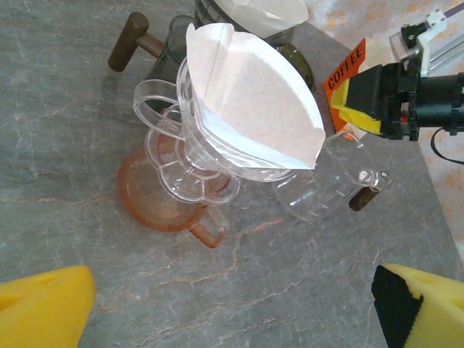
In the direction the fingers point, how far is the orange server at column 156, row 196 ahead of the jaws?
=> About 199 mm, forward only.
so is the orange server at column 156, row 196 left of the tool tip or what
Return a boolean.
=> true
